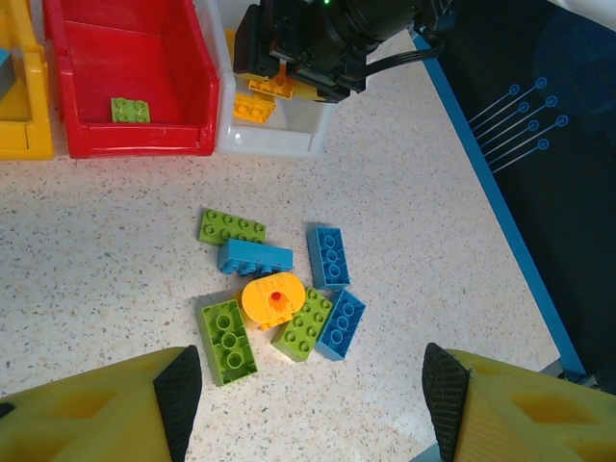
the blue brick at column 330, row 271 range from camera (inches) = 15.5
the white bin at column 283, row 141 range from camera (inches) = 15.6
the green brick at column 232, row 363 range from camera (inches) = 12.1
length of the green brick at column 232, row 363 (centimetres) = 6.4
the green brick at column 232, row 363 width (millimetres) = 35
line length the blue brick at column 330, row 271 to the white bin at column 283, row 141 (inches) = 5.7
